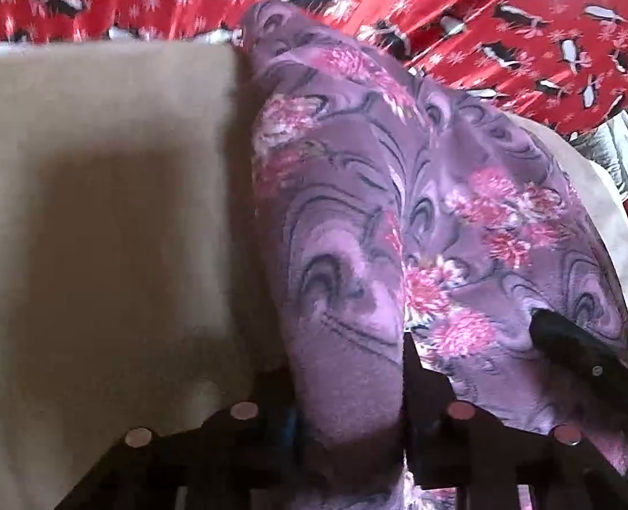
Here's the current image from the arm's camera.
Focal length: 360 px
**Looking at this photo, would you say the beige blanket at (68, 219) is nearer to the camera than point (562, 76)? (Y/N)**
Y

**Which object, point (245, 91) or point (191, 242), has more distance to the camera? Answer in a sentence.**
The farther one is point (245, 91).

**between point (466, 392) and point (288, 451) which is further from camera
Answer in a sentence.**
The farther one is point (466, 392).

**Looking at this photo, what's the depth of point (331, 417)? Tell me briefly.**
Looks like 8.4 centimeters.

**Report the depth value at point (222, 264). Answer in a sentence.**
I'd estimate 13.8 centimeters.

